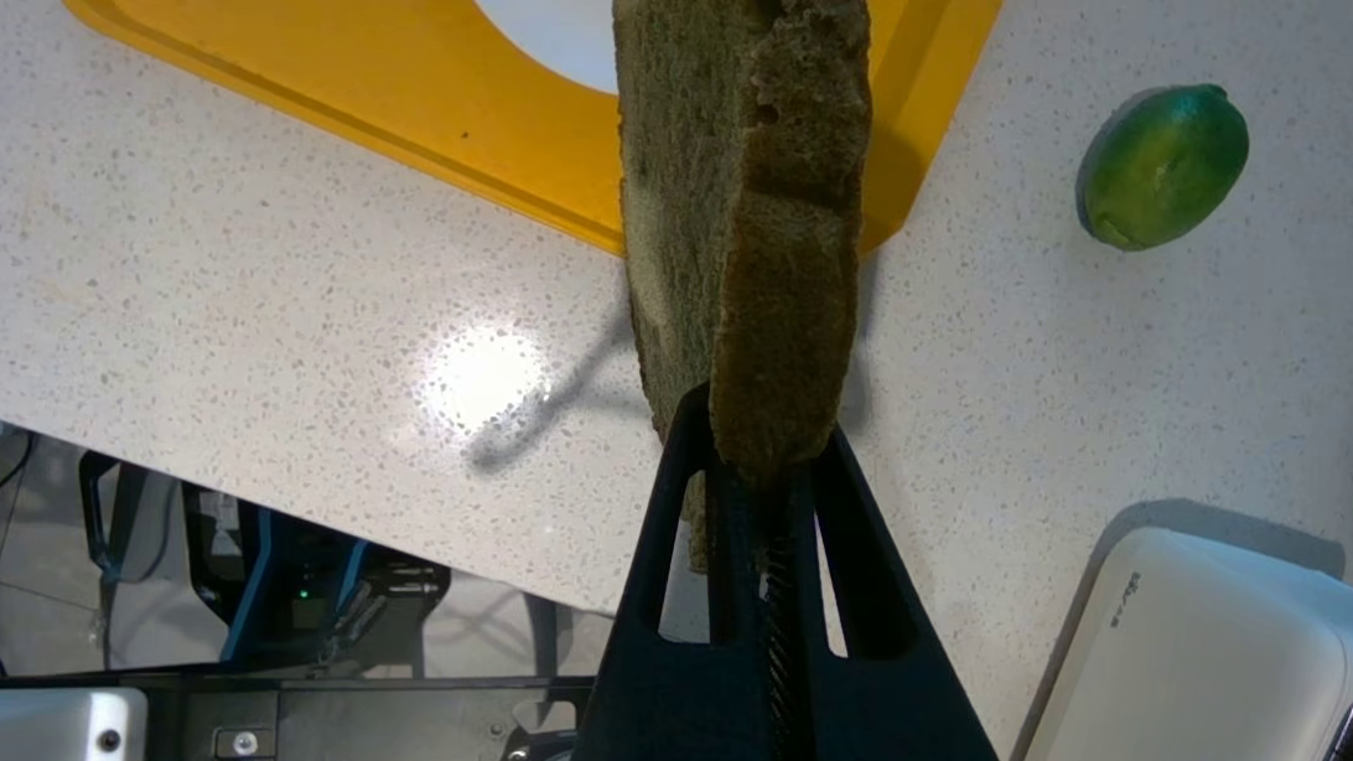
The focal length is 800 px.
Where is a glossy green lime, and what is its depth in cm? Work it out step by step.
Pixel: (1161, 165)
Opposite edges: (1110, 116), (1209, 215)
Size in the image = √((1209 − 1110)² + (215 − 116)²) = 140 px
True size ≈ 7.1 cm
Distance = focal length × true size / size in the image = 800 × 7.1 / 140 = 40.6 cm
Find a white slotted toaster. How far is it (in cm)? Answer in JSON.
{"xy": [1240, 694], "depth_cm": 35.9}
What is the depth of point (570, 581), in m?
0.453
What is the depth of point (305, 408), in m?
0.417
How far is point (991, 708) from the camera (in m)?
0.505
